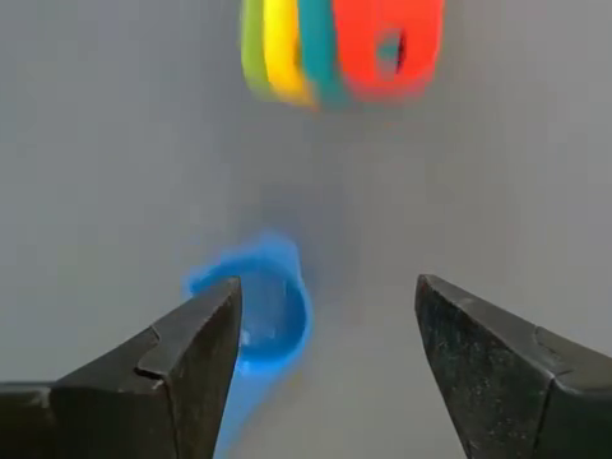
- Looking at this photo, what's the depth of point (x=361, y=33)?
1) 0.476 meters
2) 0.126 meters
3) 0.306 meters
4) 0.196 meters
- 2
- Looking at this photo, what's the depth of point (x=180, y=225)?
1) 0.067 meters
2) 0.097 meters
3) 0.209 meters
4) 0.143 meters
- 3
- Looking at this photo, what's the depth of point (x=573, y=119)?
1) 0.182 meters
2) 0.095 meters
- 1
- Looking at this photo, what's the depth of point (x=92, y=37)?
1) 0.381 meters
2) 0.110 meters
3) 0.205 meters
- 3
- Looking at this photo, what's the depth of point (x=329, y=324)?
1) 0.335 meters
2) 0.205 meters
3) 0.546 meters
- 2
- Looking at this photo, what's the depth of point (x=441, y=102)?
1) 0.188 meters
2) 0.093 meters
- 1
